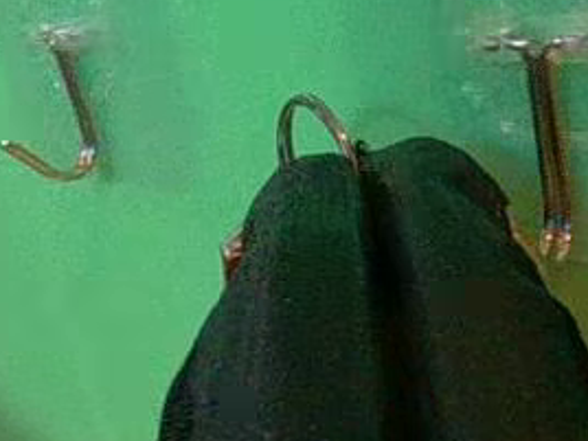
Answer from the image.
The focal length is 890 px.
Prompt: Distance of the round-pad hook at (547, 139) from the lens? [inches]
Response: 3.8 in

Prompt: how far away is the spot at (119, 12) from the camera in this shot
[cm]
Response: 13.8 cm

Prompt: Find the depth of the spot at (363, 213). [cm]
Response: 9.4 cm

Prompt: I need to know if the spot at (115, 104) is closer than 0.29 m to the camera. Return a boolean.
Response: true

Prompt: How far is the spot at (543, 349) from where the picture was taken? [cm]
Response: 6.8 cm

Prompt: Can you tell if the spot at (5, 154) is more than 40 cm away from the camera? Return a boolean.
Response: false

